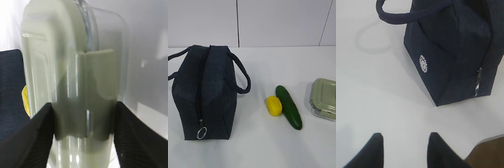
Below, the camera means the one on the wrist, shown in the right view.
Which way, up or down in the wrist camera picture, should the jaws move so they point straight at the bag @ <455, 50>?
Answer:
up
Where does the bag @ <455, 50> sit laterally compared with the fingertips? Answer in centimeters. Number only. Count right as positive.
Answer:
+8
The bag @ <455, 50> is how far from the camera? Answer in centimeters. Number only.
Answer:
30
